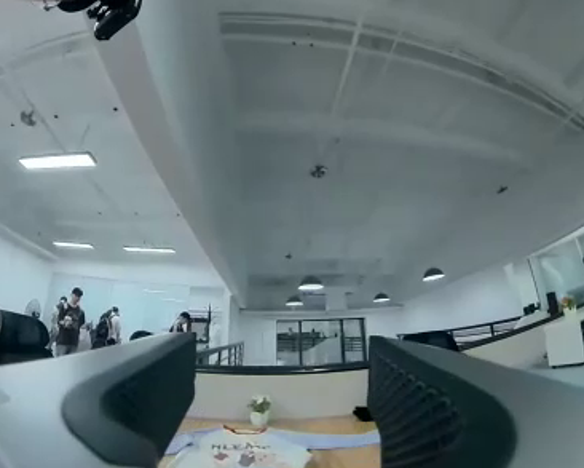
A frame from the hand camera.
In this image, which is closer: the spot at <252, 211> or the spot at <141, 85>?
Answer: spot at <141, 85>
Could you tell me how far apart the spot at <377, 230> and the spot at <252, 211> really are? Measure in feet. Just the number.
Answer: 9.4
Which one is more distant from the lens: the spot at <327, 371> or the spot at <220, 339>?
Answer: spot at <220, 339>
